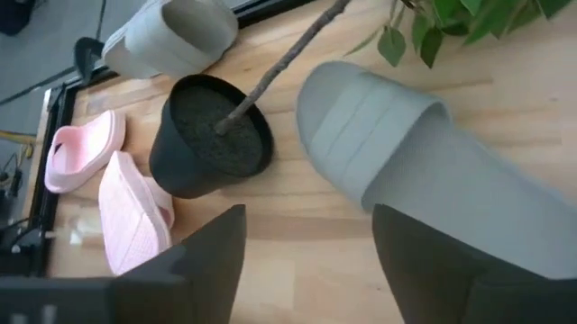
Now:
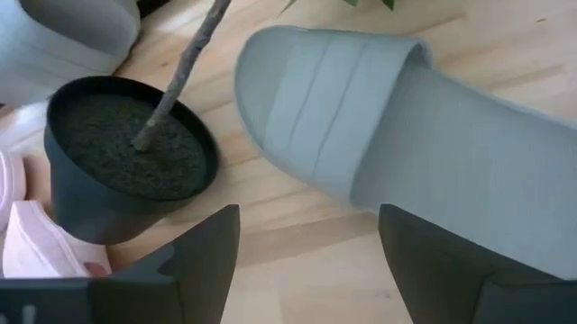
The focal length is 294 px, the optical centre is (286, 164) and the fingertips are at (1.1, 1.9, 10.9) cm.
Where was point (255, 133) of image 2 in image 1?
[304, 140]
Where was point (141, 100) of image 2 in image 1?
[226, 97]
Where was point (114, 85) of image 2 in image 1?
[213, 84]
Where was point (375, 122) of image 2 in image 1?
[392, 152]
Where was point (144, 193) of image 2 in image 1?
[215, 166]
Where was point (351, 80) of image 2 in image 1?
[381, 119]
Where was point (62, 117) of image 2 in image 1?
[176, 101]
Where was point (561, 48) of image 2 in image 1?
[563, 125]
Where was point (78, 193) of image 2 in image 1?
[174, 156]
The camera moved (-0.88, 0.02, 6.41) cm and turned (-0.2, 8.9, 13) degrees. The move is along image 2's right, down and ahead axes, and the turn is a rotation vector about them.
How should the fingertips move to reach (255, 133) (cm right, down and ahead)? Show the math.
Same point in image 1: (304, 140)
Lens distortion: small
Corrected for the turn = (304, 140) rotated by (0.2, -8.9, -13) degrees = (253, 141)
Shift in y = 141 − 133 = 8 px, too small to triangulate
Depth by eye ≈ 21.7 cm
Right of the camera = (x − centre x) × depth / focal length = (255 − 286) × 21.7 / 294 = -2.3 cm
Down from the camera = (y − centre y) × depth / focal length = (133 − 164) × 21.7 / 294 = -2.3 cm
From the fingertips = (right, down, depth) − fingertips = (-2.3, -2.3, 21.7) − (1.1, 1.9, 10.9) = (-3.4, -4.2, 10.8) cm
Between the fingers? no
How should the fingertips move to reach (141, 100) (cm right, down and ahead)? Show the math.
Same point in image 1: (226, 97)
Lens distortion: small
Corrected for the turn = (226, 97) rotated by (0.2, -8.9, -13) degrees = (162, 114)
Shift in x = 162 − 141 = 21 px
Pixels from centre = 162 − 286 = -124 px
Depth = (focal length × move right − pixels from centre × move ahead) / shift = (294 × (-0.88) − (-124) × 6.41) / 21 = (-258.72 − (-794.84)) / 21 = 536.12 / 21 = 25.5 cm
Right of the camera = (x − centre x) × depth / focal length = (141 − 286) × 25.5 / 294 = -12.6 cm
Down from the camera = (y − centre y) × depth / focal length = (100 − 164) × 25.5 / 294 = -5.6 cm
From the fingertips = (right, down, depth) − fingertips = (-12.6, -5.6, 25.5) − (1.1, 1.9, 10.9) = (-13.7, -7.5, 14.6) cm
Between the fingers? no
